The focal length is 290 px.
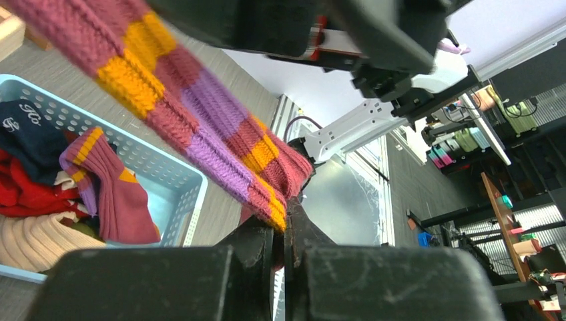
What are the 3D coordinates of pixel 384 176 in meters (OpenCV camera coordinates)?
(0.421, 0.057, 1.191)

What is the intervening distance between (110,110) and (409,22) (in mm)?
539

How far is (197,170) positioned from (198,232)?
0.12 m

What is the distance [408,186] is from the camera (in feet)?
11.36

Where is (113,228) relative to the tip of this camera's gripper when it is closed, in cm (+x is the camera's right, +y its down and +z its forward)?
(-23.1, 7.3, 24.5)

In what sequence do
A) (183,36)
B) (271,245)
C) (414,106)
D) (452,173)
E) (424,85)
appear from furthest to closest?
1. (452,173)
2. (183,36)
3. (414,106)
4. (424,85)
5. (271,245)

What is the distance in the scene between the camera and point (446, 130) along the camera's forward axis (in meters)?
1.42

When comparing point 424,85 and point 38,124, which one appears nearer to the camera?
point 38,124

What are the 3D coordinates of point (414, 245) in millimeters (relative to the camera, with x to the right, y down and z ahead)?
(1336, 836, 2905)

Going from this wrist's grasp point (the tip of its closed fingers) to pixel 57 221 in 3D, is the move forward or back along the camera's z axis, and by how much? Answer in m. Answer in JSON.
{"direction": "forward", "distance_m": 0.180}

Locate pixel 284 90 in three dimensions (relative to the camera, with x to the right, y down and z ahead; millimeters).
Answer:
(4, -226, 910)

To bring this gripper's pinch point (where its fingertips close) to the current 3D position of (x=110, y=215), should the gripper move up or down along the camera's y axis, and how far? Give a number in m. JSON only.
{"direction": "down", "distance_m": 0.053}

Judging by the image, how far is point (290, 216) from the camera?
106 mm

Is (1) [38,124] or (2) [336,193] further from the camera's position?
(2) [336,193]

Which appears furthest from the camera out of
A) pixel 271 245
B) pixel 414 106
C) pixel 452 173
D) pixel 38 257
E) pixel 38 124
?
pixel 452 173

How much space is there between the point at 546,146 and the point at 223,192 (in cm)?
470.8

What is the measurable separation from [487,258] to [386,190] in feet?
9.46

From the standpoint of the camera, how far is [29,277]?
28.7 cm

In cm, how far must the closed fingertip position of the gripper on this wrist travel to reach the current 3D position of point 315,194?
67.6

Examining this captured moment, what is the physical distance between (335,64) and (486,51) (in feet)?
2.64

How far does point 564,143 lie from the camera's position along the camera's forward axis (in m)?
3.55

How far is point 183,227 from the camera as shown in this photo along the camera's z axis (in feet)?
1.44

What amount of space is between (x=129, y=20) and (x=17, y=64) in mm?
523

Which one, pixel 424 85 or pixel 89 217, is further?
pixel 424 85

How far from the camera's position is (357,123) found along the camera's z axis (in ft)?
1.78

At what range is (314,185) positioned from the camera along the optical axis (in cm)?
83.3

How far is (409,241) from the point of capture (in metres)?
2.86
